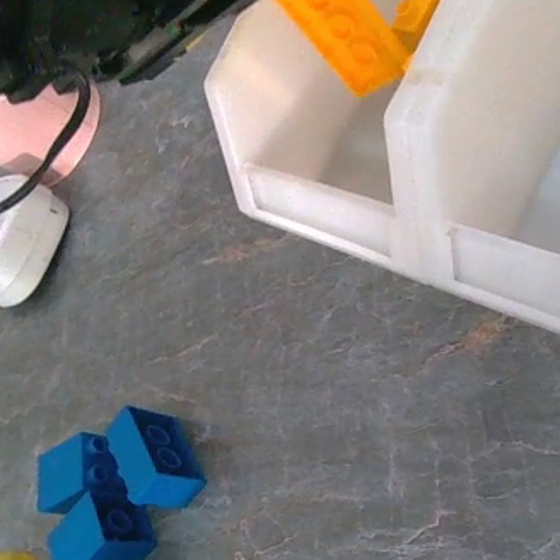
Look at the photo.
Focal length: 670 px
Operator: Longest visible extent of the blue brick at pixel [159, 466]?
(a) 1.8 cm
(b) 3.1 cm
(c) 5.4 cm
Robot: c
Operator: How wide should I open the fingers to get around the blue brick at pixel [159, 466]?
(a) 3.6 cm
(b) 7.4 cm
Robot: a
